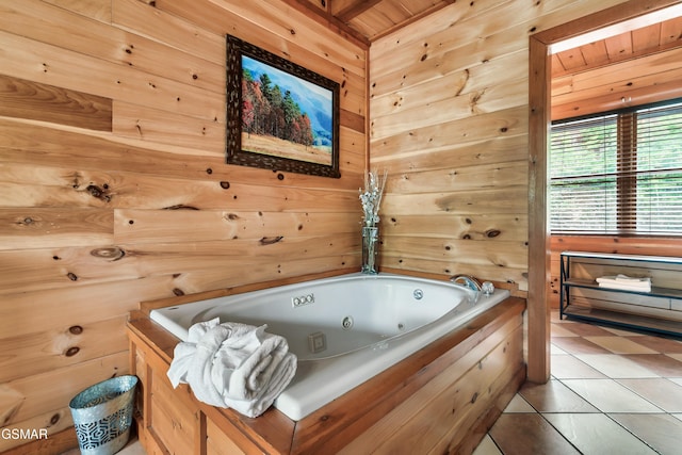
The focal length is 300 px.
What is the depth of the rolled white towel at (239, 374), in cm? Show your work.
Edges: (176, 345), (291, 381)
Actual size ≈ 29.0 cm
Apparent size = √((291 - 176)² + (381 - 345)²) = 121 px
Distance from the camera = focal length · actual size / apparent size = 300 · 29.0 / 121 = 71.9 cm
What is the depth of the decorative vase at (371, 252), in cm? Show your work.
Edges: (370, 225), (370, 274)
Actual size ≈ 35.9 cm
Apparent size = 274 - 225 = 49 px
Distance from the camera = focal length · actual size / apparent size = 300 · 35.9 / 49 = 219.8 cm
